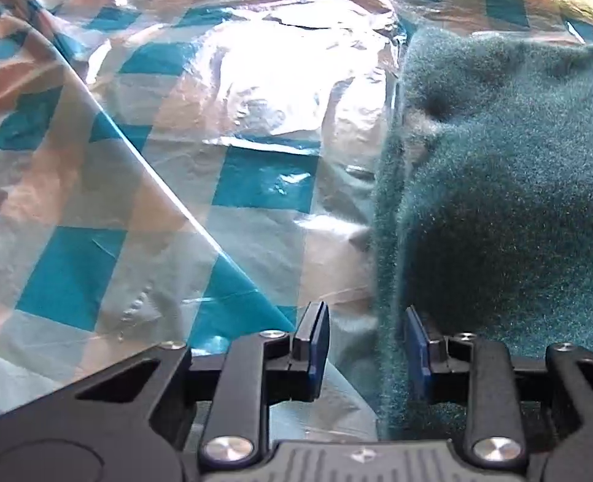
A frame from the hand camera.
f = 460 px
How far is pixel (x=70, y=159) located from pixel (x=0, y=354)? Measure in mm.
roughly 129 mm
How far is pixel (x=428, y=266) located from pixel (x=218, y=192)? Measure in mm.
roughly 129 mm
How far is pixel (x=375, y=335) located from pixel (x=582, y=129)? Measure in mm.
roughly 166 mm
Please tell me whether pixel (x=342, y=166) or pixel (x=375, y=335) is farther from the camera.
pixel (x=342, y=166)
